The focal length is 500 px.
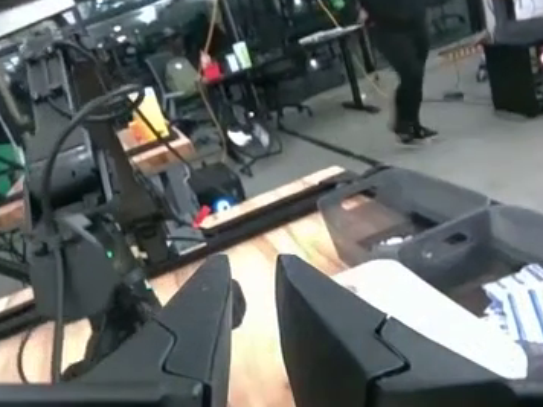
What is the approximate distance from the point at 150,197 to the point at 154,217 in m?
0.05

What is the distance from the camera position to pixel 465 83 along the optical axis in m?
4.48

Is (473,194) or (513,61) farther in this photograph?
(513,61)

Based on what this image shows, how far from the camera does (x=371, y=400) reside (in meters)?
0.06

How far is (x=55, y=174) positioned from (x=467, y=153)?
3.07 m

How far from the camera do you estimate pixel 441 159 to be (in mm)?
3140

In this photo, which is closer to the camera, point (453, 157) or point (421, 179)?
point (421, 179)

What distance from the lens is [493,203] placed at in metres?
0.55

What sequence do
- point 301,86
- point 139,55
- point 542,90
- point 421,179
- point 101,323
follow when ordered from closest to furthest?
1. point 101,323
2. point 421,179
3. point 542,90
4. point 139,55
5. point 301,86

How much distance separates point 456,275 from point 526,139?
9.360ft

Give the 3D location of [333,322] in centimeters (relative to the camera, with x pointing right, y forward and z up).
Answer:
(0.9, 7.7, -1.8)

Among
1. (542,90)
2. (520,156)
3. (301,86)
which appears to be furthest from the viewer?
(301,86)

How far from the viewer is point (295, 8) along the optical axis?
14.337 ft

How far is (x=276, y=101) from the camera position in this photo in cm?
462.3

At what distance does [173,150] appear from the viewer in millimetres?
1792

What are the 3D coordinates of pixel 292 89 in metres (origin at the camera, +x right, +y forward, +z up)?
(0.177, 4.645, 1.057)

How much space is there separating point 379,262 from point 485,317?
4.15 inches

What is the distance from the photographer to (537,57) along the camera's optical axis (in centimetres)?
323.5

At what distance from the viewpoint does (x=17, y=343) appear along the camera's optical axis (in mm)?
732

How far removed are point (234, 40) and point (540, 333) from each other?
13.657ft

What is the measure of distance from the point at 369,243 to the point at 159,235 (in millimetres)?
337

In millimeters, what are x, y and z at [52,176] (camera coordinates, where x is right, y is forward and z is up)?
(-169, 369, 21)

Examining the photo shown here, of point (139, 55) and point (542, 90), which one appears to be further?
point (139, 55)
